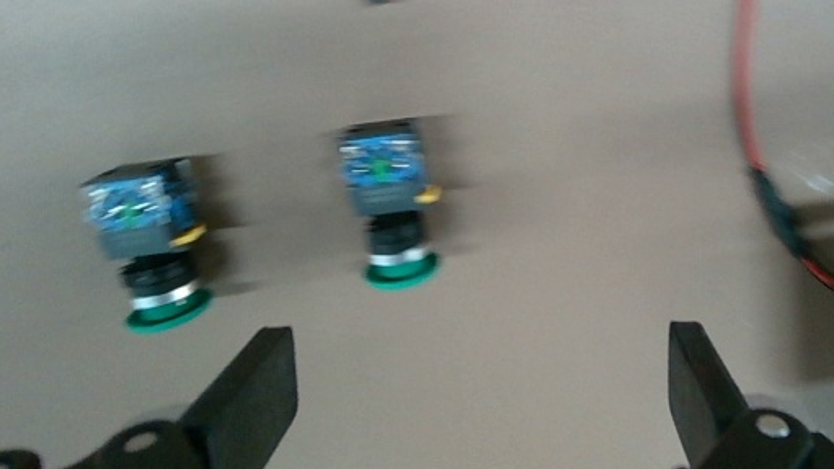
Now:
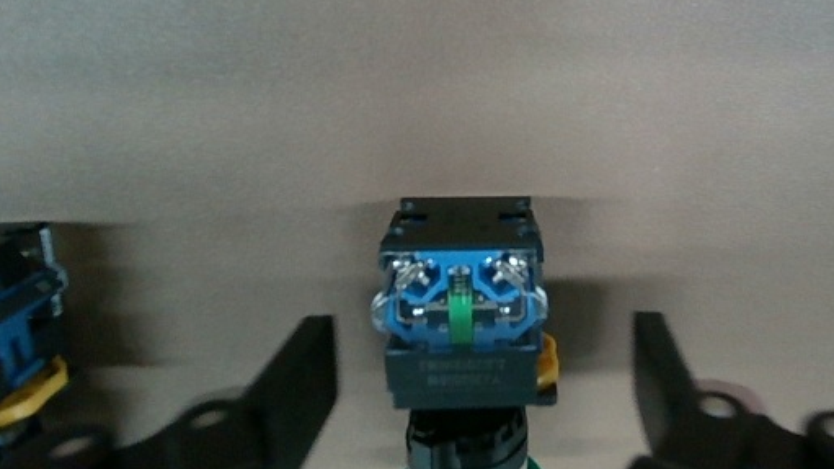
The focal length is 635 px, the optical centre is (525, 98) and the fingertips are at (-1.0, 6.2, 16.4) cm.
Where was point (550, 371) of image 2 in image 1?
[435, 195]
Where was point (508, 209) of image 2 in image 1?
[399, 122]
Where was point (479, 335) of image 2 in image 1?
[390, 177]
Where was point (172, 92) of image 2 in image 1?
[232, 83]
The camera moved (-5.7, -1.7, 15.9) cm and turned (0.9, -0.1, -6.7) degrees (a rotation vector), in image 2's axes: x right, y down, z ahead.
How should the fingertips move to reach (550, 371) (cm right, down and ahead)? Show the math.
In image 1: (435, 195)
Lens distortion: small
Corrected for the turn = (435, 195) rotated by (-0.9, 0.1, 6.7) degrees = (425, 194)
Shift in y = 194 - 371 = -177 px
Pixels from centre = 194 - 98 = 96 px
Depth = (focal length * move down - pixels from centre * move ahead) / shift = (635 * (-1.7) - 96 * 15.9) / (-177) = (-1079.5 - 1526.4) / (-177) = -2605.9 / (-177) = 14.7 cm
Right of the camera = (x - centre x) * depth / focal length = (550 - 525) * 14.7 / 635 = 0.6 cm
Down from the camera = (y - centre y) * depth / focal length = (371 - 98) * 14.7 / 635 = 6.3 cm
Offset = (right, down, depth) - fingertips = (0.6, 6.3, 14.7) - (-1.0, 6.2, 16.4) = (1.6, 0.1, -1.7) cm
Between the fingers? yes
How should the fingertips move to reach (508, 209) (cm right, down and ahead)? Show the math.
In image 1: (399, 122)
Lens distortion: small
Corrected for the turn = (399, 122) rotated by (-0.9, 0.1, 6.7) degrees = (398, 117)
Shift in x = 398 - 508 = -110 px
Pixels from centre = 398 - 525 = -127 px
Depth = (focal length * move right - pixels from centre * move ahead) / shift = (635 * (-5.7) - (-127) * 15.9) / (-110) = (-3619.5 - (-2019.3)) / (-110) = -1600.2 / (-110) = 14.5 cm
Right of the camera = (x - centre x) * depth / focal length = (508 - 525) * 14.5 / 635 = -0.4 cm
Down from the camera = (y - centre y) * depth / focal length = (209 - 98) * 14.5 / 635 = 2.5 cm
Offset = (right, down, depth) - fingertips = (-0.4, 2.5, 14.5) - (-1.0, 6.2, 16.4) = (0.6, -3.7, -1.9) cm
Between the fingers? no
